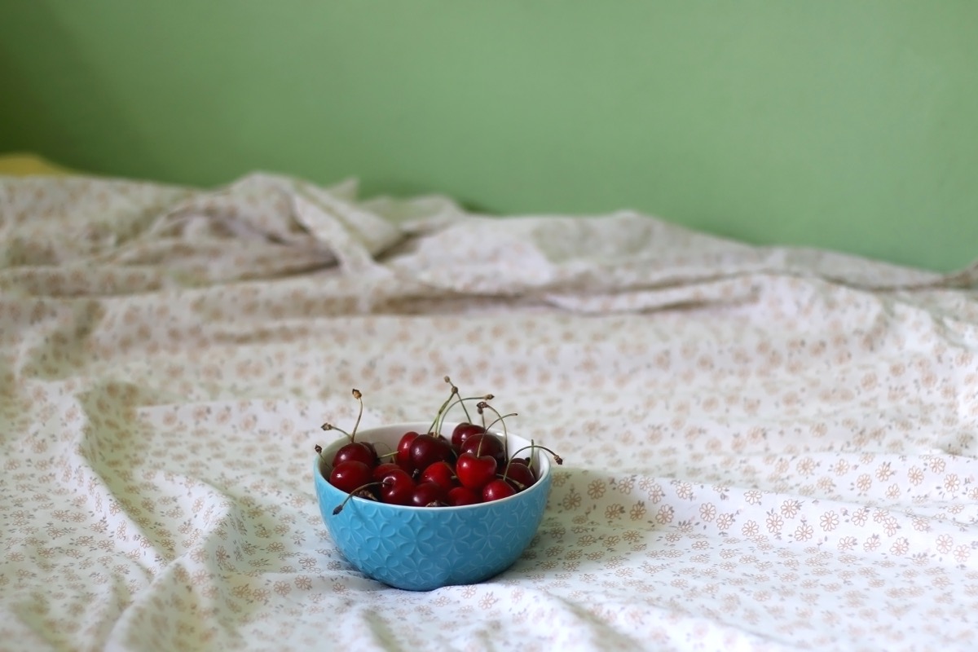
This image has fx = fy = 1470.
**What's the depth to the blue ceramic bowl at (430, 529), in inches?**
The blue ceramic bowl at (430, 529) sits about 30.7 inches away.

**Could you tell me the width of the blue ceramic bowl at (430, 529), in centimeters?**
Roughly 11.5 centimeters.

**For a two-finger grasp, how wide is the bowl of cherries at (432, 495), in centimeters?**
It's about 12.6 centimeters across.

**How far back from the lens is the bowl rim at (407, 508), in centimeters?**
Looks like 77.9 centimeters.

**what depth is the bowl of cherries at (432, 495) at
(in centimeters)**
It's roughly 78.8 centimeters from the lens.

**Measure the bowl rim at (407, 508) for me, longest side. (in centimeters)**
It's about 13.3 centimeters long.

